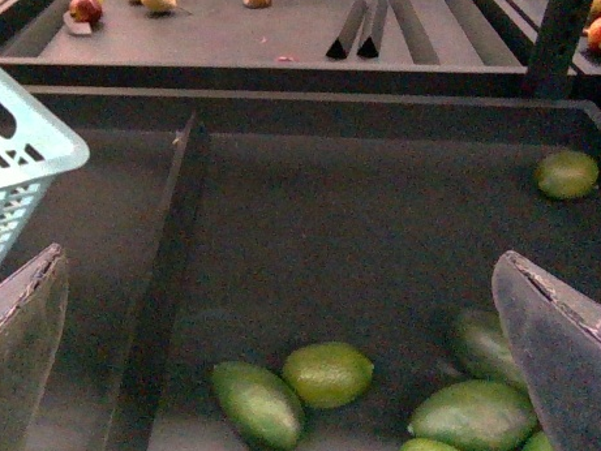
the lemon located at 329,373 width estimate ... 68 mm.
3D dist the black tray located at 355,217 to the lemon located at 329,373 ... 279 mm.
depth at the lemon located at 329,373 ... 471 mm.
